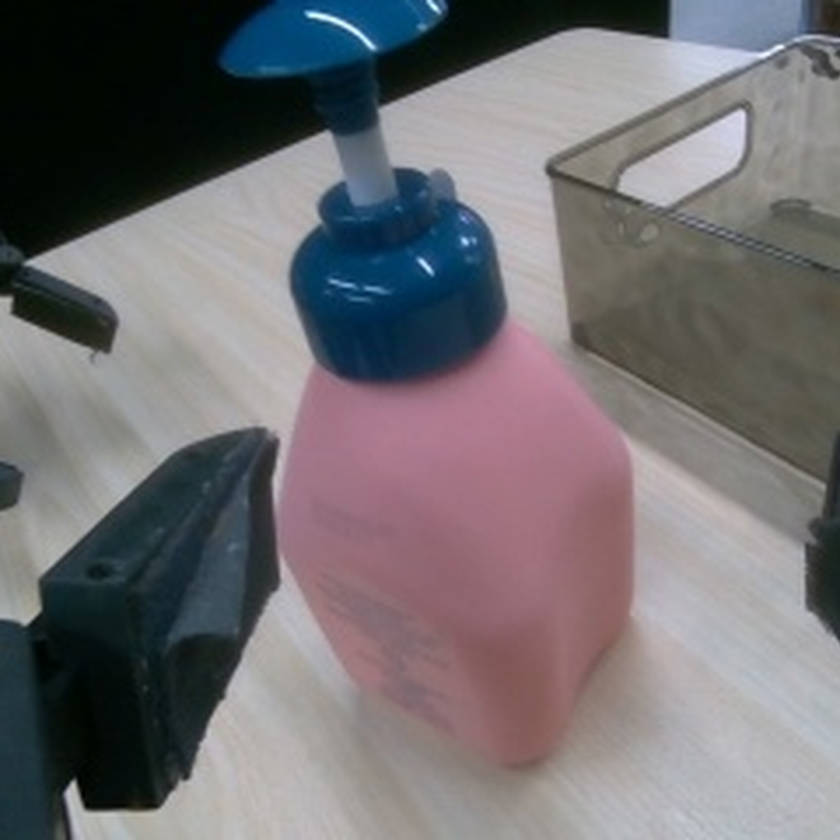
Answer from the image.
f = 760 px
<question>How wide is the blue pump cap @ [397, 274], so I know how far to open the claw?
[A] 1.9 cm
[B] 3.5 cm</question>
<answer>[B] 3.5 cm</answer>
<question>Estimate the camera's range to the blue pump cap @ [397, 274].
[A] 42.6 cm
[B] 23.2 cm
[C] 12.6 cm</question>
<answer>[C] 12.6 cm</answer>
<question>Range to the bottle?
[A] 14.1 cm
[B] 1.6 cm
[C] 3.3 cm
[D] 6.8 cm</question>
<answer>[A] 14.1 cm</answer>
